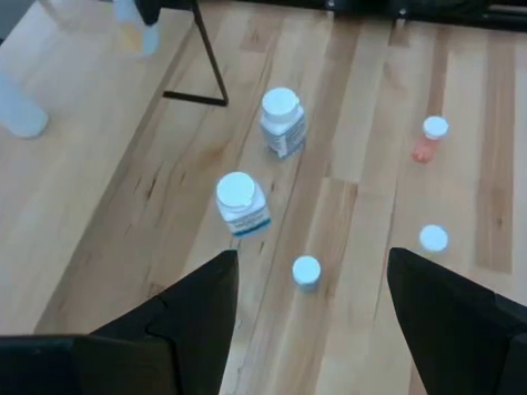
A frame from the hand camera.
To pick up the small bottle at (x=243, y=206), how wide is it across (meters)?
around 0.047 m
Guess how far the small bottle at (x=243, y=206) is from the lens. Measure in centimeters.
around 35.7 cm
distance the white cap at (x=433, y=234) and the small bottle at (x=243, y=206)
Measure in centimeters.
around 18.7 cm
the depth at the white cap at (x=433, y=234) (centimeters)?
around 34.8 cm
